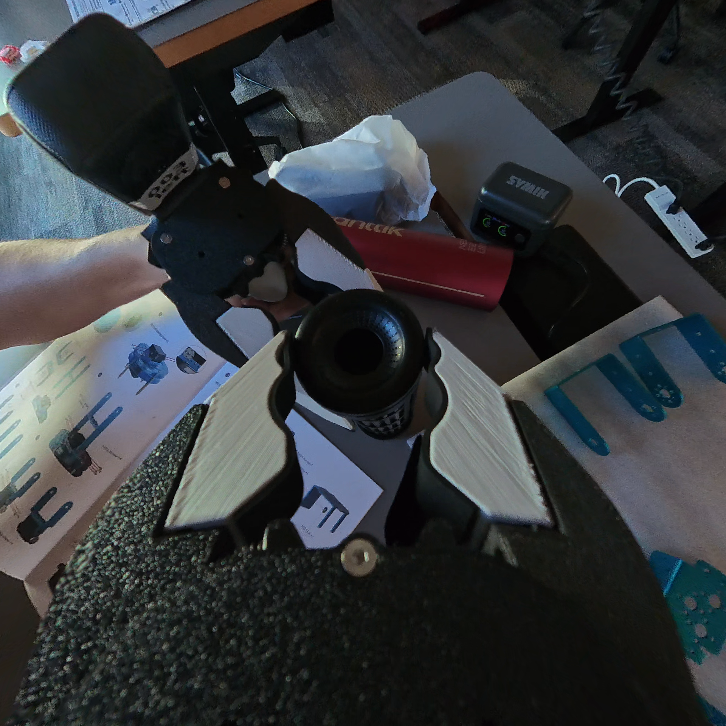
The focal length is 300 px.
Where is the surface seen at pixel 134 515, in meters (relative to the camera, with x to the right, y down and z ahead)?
(-0.046, 0.031, 0.062)

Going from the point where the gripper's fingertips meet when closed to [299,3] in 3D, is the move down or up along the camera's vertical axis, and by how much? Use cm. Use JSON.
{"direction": "up", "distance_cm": 65.5}

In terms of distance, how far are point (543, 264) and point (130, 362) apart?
455mm

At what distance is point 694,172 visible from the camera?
1.164 m

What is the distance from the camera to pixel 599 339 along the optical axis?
0.287m

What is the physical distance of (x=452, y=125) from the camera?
1.306 ft

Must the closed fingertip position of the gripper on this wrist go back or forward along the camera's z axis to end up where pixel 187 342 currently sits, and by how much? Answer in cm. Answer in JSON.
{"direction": "forward", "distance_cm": 18.1}

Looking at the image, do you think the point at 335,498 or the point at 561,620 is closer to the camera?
the point at 561,620

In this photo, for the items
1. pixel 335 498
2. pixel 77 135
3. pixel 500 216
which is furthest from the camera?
pixel 500 216

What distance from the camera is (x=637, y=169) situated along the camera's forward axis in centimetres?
120.2

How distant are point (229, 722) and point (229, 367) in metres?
0.319

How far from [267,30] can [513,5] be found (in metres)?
1.874

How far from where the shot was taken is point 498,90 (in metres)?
0.405

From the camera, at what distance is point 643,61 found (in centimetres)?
136.3

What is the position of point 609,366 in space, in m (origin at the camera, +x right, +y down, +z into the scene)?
(0.214, 0.003, 0.264)

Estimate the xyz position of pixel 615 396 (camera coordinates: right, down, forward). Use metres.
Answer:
(0.223, 0.030, 0.269)

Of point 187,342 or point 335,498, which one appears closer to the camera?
point 335,498

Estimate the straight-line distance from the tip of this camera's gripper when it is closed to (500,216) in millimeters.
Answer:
237

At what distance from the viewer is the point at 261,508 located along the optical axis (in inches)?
2.59

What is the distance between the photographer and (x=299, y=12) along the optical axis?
592 mm

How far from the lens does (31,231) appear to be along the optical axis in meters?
1.553

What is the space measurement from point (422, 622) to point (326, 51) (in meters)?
2.437

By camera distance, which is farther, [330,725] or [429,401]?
[429,401]

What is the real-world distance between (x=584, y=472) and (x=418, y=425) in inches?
8.64

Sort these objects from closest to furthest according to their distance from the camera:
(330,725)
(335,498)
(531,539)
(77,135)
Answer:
(330,725) < (531,539) < (77,135) < (335,498)

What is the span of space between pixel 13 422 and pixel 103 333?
13.3 cm

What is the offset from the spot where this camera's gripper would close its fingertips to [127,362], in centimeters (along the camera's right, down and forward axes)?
(-25.7, 1.4, 18.1)
